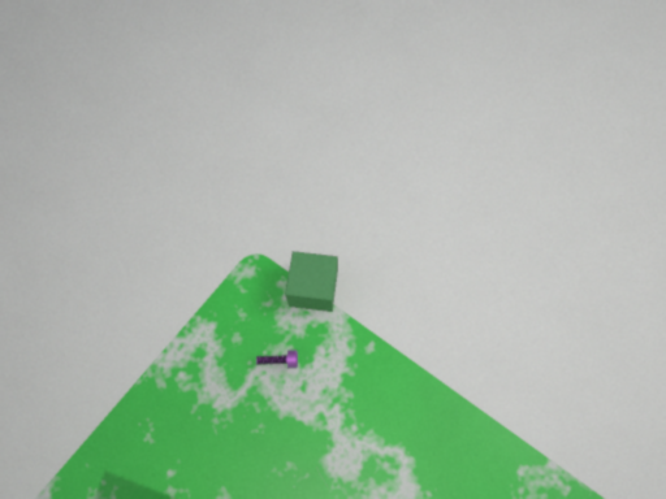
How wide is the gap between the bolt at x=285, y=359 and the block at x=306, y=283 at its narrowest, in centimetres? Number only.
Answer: 3
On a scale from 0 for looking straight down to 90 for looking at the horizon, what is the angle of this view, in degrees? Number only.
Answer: 22
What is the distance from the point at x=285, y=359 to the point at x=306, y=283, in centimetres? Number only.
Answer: 5
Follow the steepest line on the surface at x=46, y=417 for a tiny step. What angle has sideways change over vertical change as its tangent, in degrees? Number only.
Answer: 90
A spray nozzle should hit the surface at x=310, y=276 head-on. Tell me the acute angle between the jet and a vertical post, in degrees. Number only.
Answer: 0
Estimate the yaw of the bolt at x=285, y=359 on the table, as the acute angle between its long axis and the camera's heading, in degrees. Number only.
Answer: 90
